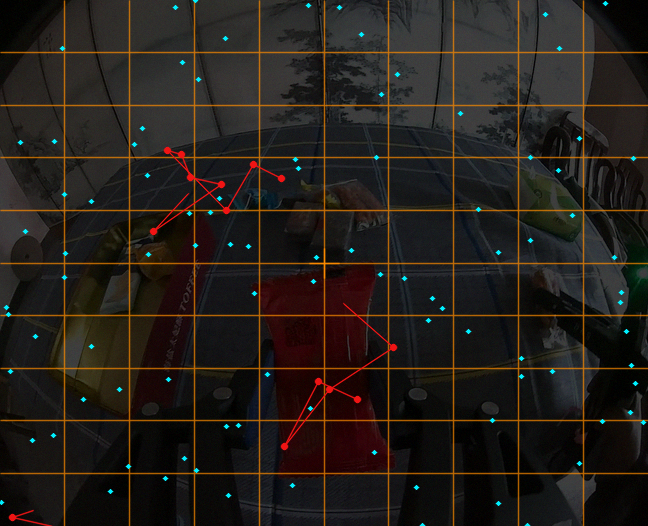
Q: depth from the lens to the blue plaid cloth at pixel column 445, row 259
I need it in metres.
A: 0.259
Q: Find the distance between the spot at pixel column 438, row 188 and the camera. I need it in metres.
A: 0.346
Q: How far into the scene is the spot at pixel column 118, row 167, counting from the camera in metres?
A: 0.950
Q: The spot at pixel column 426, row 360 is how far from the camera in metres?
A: 0.189
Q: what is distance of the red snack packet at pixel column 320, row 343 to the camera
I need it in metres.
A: 0.101
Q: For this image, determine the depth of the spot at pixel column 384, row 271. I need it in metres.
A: 0.253
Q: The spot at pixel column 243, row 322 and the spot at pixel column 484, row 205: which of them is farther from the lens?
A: spot at pixel column 484, row 205
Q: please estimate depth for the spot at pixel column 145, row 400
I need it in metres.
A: 0.135
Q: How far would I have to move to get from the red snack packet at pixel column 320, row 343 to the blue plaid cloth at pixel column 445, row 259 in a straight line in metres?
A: 0.213
